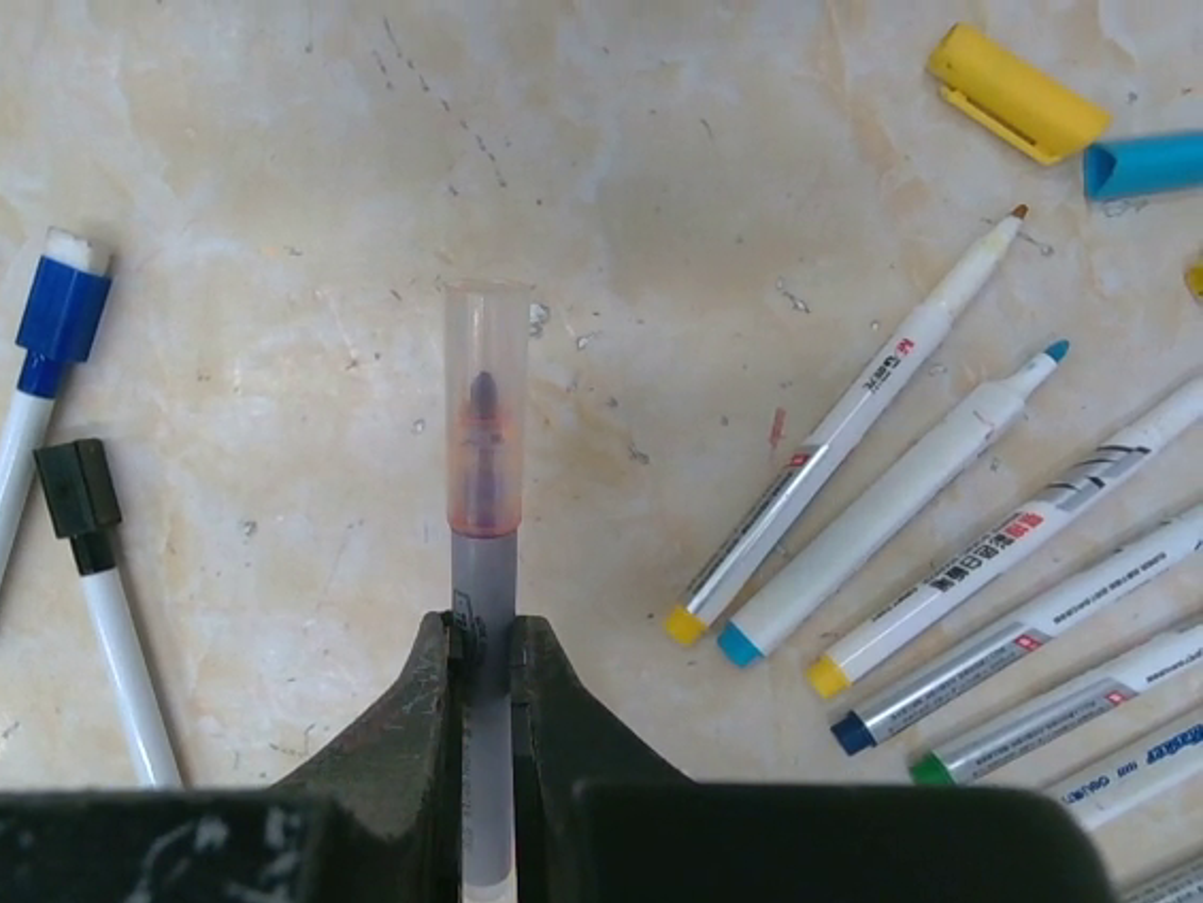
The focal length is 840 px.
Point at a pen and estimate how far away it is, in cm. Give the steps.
Position in the image: (927, 329)
Opposite edges: (673, 637), (1022, 207)
Apparent size = sqrt((1022 - 673)**2 + (637 - 207)**2) = 554 px
Real size ~ 13.2 cm
Depth = focal length * real size / apparent size = 840 * 13.2 / 554 = 20.0 cm
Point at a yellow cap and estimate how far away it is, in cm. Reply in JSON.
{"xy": [684, 627], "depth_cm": 20.7}
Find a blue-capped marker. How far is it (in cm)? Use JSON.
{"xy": [69, 288], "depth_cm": 19.7}
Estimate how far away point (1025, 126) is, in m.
0.192
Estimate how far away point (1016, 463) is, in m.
0.209
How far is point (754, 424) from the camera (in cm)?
20.9
